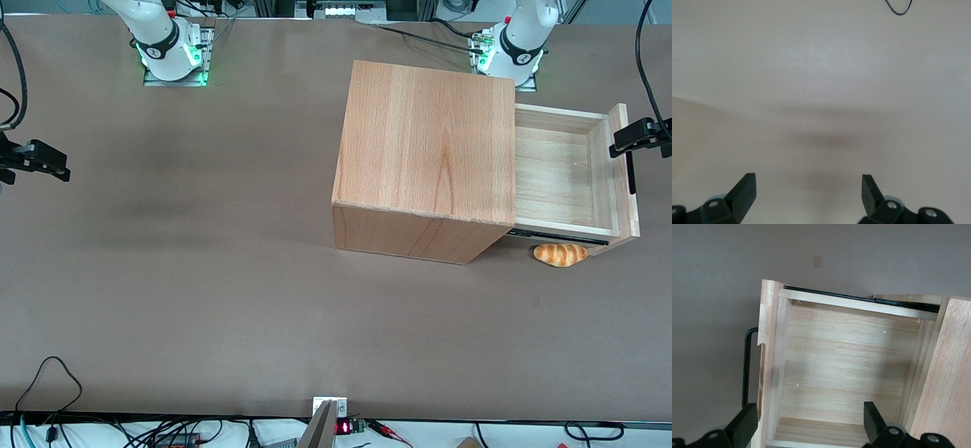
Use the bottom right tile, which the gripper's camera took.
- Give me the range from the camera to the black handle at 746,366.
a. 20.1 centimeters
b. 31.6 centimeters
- b
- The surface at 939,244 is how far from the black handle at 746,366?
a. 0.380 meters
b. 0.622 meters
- b
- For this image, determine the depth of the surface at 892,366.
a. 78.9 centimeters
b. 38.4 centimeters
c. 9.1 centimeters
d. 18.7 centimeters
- b
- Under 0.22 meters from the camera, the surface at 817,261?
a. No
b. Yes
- a
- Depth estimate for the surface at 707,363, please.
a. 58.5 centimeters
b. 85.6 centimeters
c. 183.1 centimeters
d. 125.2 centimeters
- a
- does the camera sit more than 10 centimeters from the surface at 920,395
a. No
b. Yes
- b
